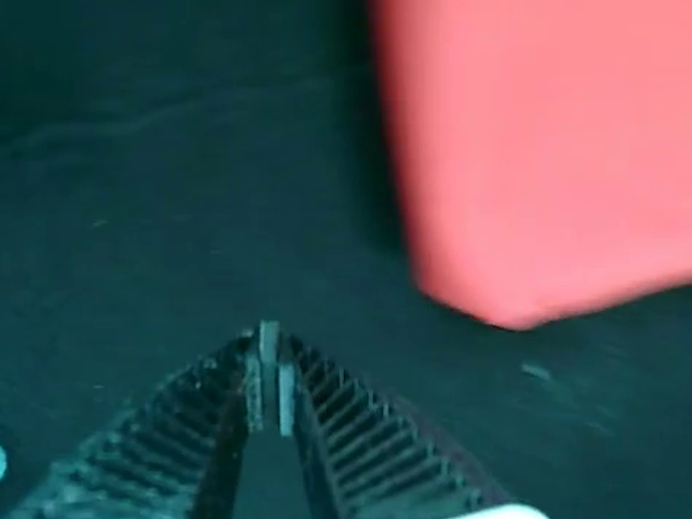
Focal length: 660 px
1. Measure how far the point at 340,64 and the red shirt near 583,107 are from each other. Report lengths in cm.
approx 7.6 centimeters
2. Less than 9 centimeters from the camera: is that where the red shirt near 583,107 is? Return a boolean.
False
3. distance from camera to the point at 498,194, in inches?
The depth is 7.8 inches.
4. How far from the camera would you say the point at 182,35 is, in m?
Its depth is about 0.214 meters.
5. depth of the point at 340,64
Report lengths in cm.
Close to 21.2 centimeters.
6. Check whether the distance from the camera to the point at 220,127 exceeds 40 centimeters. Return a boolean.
False
